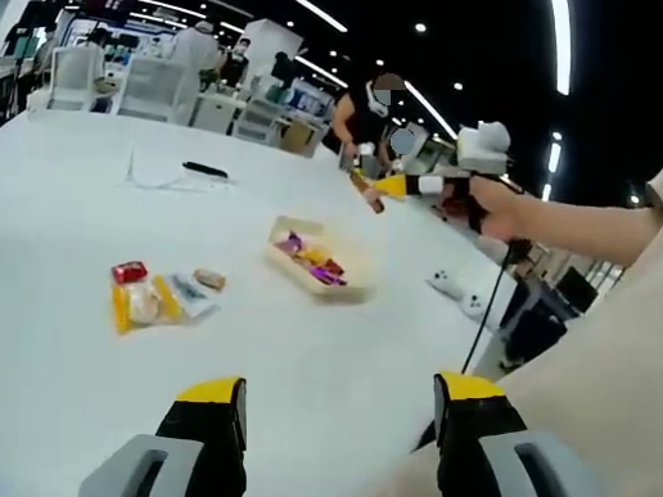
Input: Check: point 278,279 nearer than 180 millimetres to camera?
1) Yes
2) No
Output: 2
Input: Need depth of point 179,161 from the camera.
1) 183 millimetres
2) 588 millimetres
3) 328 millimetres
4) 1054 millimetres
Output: 2
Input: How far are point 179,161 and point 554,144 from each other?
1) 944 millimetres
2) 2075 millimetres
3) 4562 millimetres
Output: 3
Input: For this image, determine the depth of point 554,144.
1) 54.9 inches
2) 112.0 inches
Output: 2
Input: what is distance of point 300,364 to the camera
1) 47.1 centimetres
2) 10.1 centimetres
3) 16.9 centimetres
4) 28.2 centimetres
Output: 4
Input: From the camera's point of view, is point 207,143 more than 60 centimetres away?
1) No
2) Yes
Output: 2
